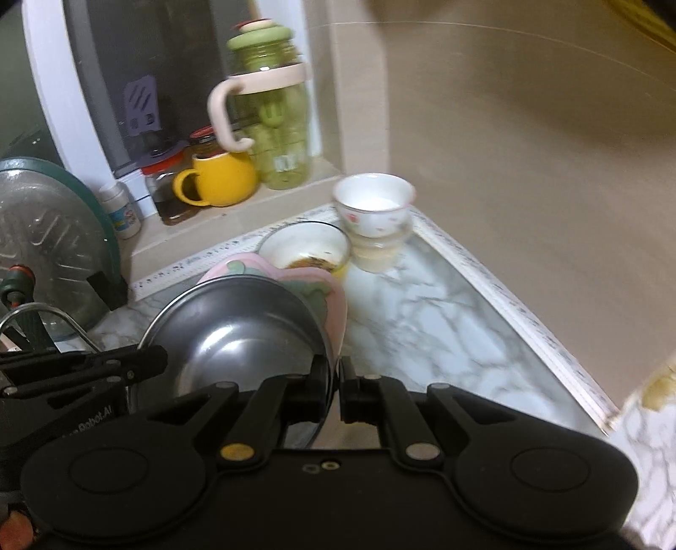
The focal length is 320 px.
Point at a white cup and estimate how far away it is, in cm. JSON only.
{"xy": [376, 218], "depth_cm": 39.0}
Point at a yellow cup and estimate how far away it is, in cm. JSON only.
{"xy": [226, 178], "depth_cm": 40.0}
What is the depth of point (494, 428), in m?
0.061
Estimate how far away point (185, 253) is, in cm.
43.6
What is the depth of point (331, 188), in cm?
47.7
